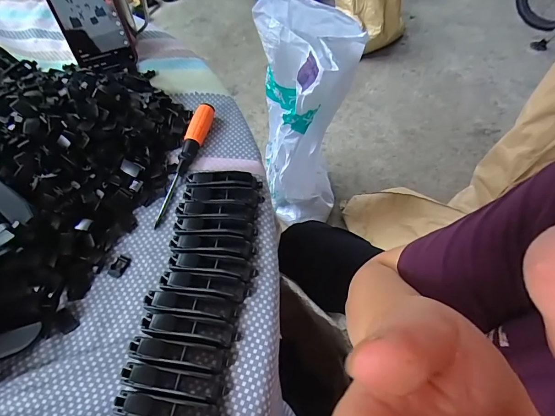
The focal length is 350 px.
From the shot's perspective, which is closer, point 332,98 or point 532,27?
point 332,98

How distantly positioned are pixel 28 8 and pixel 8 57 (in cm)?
18.5

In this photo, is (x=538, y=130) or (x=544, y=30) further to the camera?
(x=544, y=30)

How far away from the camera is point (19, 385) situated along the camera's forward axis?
0.260 m

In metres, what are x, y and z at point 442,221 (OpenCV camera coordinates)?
(0.457, 0.039, 0.974)

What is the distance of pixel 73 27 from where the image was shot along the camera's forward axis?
44.9 cm

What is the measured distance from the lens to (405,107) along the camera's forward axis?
5.299ft

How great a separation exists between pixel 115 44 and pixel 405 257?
17.91 inches

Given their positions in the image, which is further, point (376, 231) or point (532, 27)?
point (532, 27)

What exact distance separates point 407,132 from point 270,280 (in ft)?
4.567

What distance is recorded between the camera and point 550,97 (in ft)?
2.953

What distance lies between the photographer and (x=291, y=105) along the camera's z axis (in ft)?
3.297

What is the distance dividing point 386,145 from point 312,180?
0.437 m

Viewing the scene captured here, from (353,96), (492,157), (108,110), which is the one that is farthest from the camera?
(353,96)

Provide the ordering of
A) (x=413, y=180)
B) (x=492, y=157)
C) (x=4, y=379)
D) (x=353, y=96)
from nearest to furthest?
(x=4, y=379) → (x=492, y=157) → (x=413, y=180) → (x=353, y=96)

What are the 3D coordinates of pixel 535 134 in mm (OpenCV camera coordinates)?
(709, -201, 966)

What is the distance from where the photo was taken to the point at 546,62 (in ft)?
5.910

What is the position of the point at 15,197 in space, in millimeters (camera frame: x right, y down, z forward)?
(-223, -9, 299)

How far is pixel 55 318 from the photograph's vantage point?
289 millimetres

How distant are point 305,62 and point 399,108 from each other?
3.137 feet

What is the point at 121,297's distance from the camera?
0.302 metres

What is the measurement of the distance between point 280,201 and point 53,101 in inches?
36.61

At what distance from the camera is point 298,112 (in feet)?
2.987
